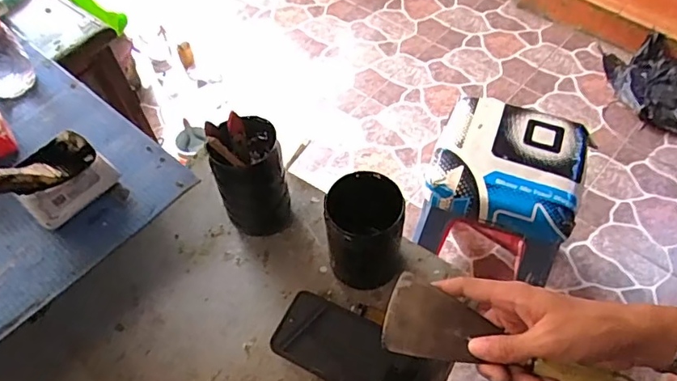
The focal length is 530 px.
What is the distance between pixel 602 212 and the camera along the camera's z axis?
5.384 feet

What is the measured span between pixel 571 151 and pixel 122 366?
0.947 m

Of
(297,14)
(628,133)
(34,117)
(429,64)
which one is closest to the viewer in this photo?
(34,117)

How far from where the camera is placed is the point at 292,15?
2300 mm

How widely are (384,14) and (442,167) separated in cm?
131.9

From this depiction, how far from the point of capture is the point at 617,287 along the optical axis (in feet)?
4.966

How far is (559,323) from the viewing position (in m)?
0.390

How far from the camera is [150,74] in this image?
2.068 m

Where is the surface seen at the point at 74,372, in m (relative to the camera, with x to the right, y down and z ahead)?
(-0.302, 0.208, 0.609)

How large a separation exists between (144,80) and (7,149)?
5.170 feet

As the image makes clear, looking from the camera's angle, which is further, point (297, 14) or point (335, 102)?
point (297, 14)

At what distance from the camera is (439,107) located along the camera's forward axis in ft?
6.423

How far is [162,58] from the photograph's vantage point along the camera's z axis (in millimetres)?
2045

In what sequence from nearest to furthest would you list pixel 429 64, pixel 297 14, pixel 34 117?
1. pixel 34 117
2. pixel 429 64
3. pixel 297 14

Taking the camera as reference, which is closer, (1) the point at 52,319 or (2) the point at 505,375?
(2) the point at 505,375

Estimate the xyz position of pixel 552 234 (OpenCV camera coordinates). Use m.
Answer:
(0.432, 0.090, 1.089)

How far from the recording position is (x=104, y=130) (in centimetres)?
63.9

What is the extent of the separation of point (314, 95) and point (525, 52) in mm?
830

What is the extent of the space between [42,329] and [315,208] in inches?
14.36

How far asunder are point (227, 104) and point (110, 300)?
1.460 metres

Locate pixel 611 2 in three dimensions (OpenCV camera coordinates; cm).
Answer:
(102.3, -70.5, 201.5)

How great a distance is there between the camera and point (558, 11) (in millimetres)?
2076

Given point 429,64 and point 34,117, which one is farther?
point 429,64
